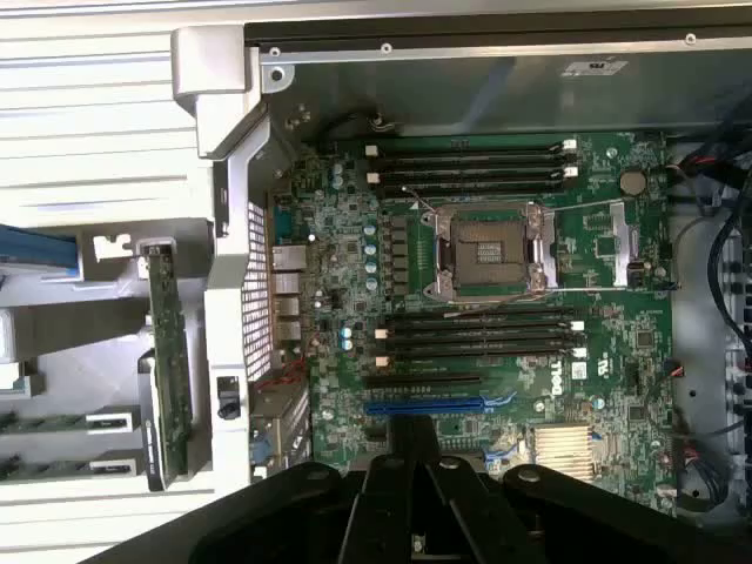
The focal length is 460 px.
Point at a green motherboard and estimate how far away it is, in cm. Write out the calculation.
Location: (544, 373)
Endpoints: (302, 329), (670, 321)
Apparent size = √((670 - 302)² + (329 - 321)²) = 368 px
True size ≈ 28.4 cm
Depth = focal length × true size / apparent size = 460 × 28.4 / 368 = 35.5 cm
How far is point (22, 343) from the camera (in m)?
0.241
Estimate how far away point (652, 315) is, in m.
0.354
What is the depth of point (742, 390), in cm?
35.0
